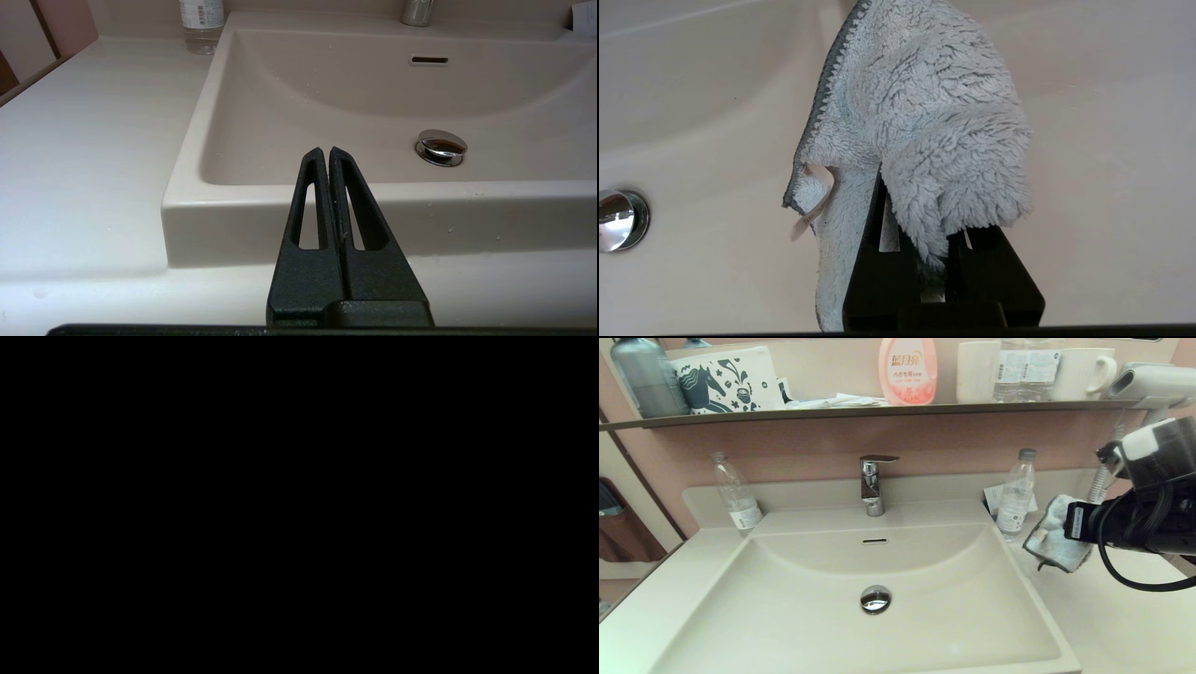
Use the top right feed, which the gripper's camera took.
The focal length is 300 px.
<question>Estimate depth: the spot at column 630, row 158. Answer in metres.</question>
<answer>0.335 m</answer>
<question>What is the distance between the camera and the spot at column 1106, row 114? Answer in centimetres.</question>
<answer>22.6 cm</answer>
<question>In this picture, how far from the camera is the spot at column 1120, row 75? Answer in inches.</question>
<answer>8.9 in</answer>
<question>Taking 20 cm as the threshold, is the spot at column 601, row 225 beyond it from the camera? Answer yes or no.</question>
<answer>yes</answer>
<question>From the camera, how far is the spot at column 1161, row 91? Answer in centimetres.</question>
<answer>22.3 cm</answer>
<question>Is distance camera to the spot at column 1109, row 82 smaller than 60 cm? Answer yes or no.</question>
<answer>yes</answer>
